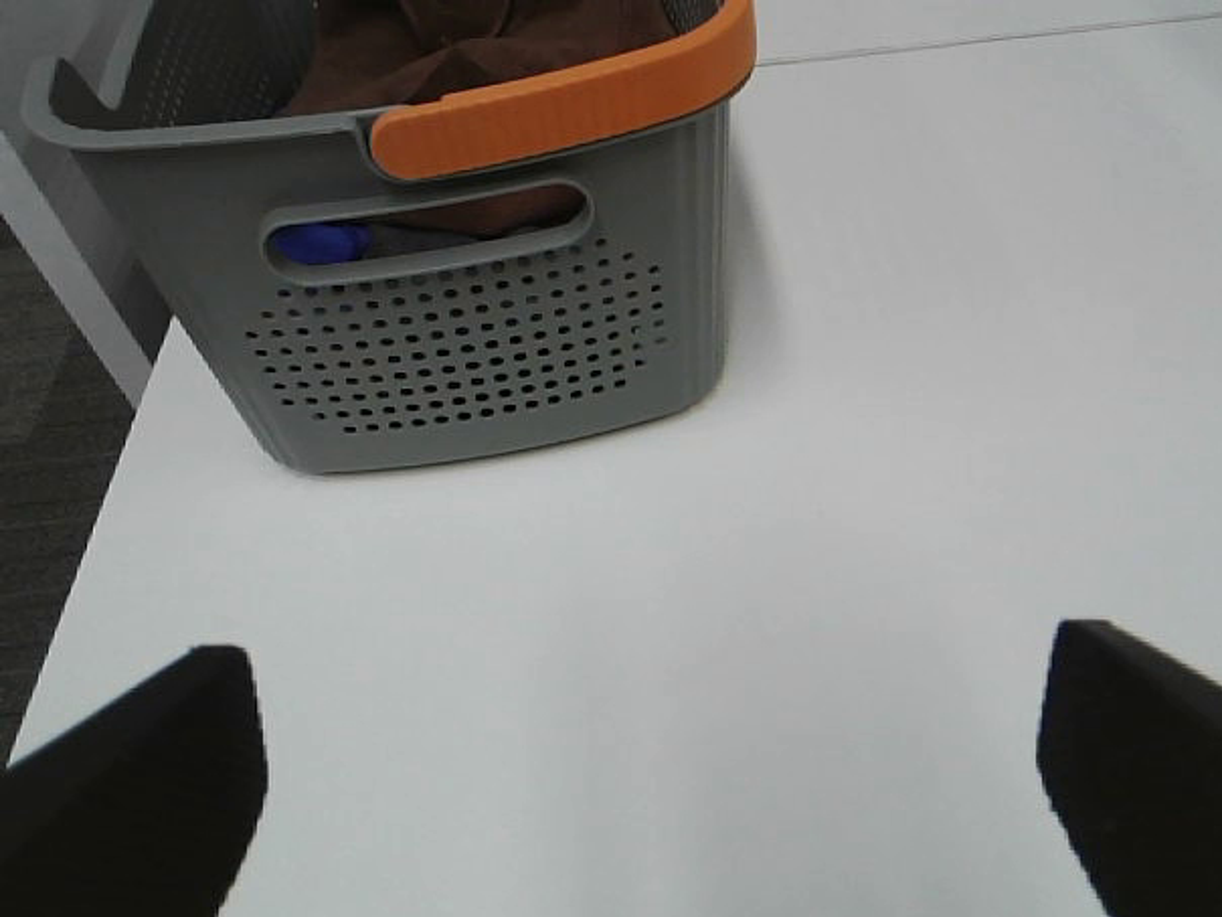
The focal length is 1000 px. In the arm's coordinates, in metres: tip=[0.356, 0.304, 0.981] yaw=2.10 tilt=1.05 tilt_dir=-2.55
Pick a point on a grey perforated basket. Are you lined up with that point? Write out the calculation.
Grey perforated basket: at (488, 365)
Going straight down, the gripper lands: below the picture
Gap right in the picture ≈ -0.081 m
Gap up in the picture ≈ 0.242 m
Picture right, in the arm's axes = (cos(yaw), sin(yaw)) = (cos(2.10), sin(2.10)) = (-0.505, 0.863)
Picture up, in the arm's axes = (-sin(yaw), cos(yaw)) = (-0.863, -0.505)
Move = gap right · picture right + gap up · picture up = -0.081 · (-0.505, 0.863) + 0.242 · (-0.863, -0.505) = (-0.168, -0.192) m
New position = tip + move = (0.356, 0.304) + (-0.168, -0.192) = (0.188, 0.112) m
Length of the move = √((-0.168)² + (-0.192)²) = 0.255 m
Lined up (within 0.02 m)? 0.255 ≥ 0.02, so no
